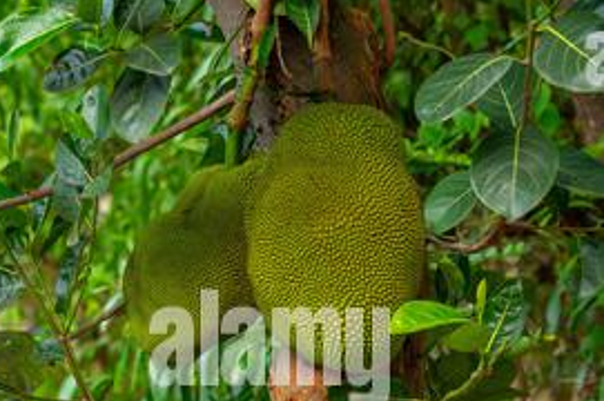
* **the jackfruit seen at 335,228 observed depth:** 3.03 m
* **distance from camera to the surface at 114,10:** 3.11 m
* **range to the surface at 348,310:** 3.00 m
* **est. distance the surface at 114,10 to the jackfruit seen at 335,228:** 0.42 m
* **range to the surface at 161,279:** 3.30 m
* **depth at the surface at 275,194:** 3.08 m
